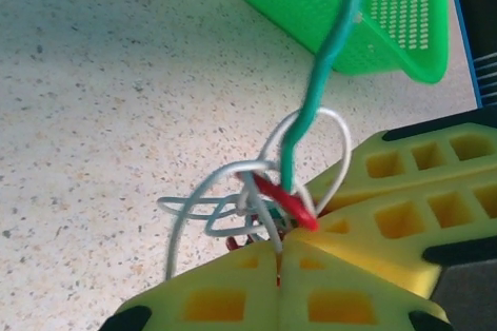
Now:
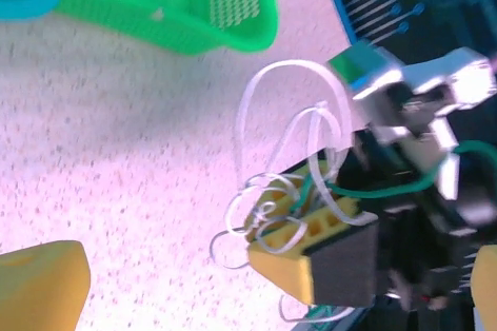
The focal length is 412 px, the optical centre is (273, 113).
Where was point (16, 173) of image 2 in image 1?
[182, 142]
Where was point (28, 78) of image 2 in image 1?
[209, 53]
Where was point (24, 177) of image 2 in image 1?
[188, 148]
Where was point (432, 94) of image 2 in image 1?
moved
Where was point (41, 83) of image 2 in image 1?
[218, 62]
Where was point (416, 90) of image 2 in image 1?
out of view
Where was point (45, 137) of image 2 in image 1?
[212, 115]
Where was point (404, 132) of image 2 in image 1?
out of view
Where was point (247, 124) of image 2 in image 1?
hidden
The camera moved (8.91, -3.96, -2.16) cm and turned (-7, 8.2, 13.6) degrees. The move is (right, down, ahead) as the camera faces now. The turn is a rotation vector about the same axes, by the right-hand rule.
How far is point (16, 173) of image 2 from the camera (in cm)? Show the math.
Same point in image 1: (182, 142)
Lens distortion: small
Corrected for the turn = (182, 142) rotated by (7, -8.2, -13.6) degrees = (123, 121)
Shift in x = 123 - 16 = 107 px
Pixels from centre = 123 - 273 = -150 px
Depth = (focal length · move right - pixels from centre · move ahead) / shift = (412 · 8.91 - (-150) · (-2.16)) / 107 = (3670.92 - 324) / 107 = 3346.92 / 107 = 31.3 cm
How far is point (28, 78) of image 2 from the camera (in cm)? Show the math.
Same point in image 1: (209, 53)
Lens distortion: small
Corrected for the turn = (209, 53) rotated by (7, -8.2, -13.6) degrees = (126, 23)
Shift in x = 126 - 28 = 98 px
Pixels from centre = 126 - 273 = -147 px
Depth = (focal length · move right - pixels from centre · move ahead) / shift = (412 · 8.91 - (-147) · (-2.16)) / 98 = (3670.92 - 317.52) / 98 = 3353.4 / 98 = 34.2 cm
